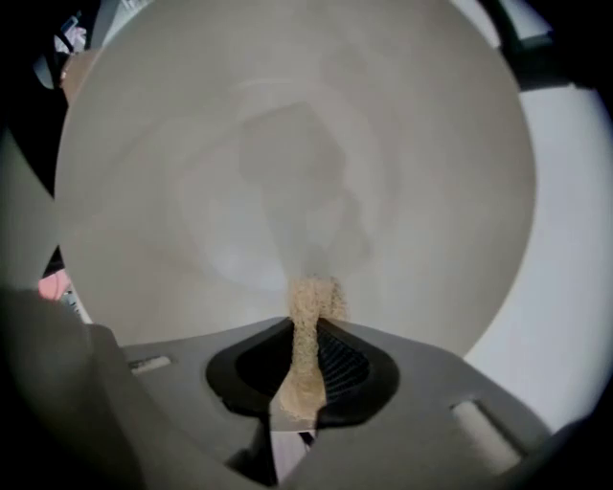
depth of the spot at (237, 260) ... 113mm
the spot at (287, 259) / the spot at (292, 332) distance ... 55mm
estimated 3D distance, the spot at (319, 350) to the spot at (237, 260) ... 96mm
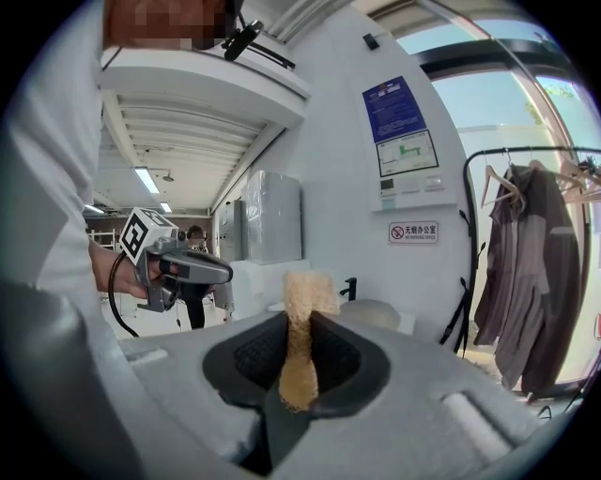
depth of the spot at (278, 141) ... 1526mm
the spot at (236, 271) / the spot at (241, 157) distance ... 2149mm
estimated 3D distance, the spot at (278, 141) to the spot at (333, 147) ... 945mm
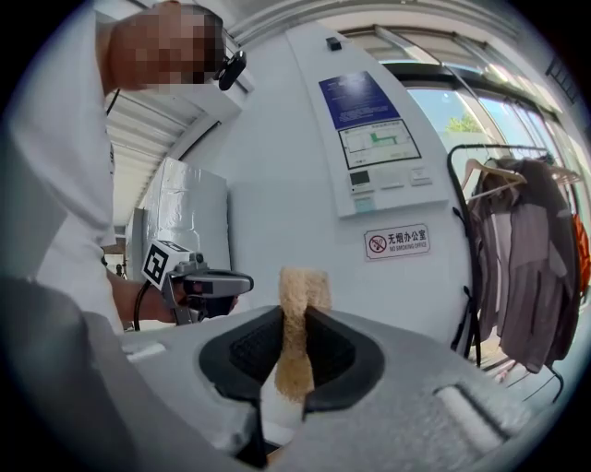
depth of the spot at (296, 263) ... 601mm
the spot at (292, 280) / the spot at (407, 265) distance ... 527mm
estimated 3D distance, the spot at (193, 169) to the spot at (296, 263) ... 691mm
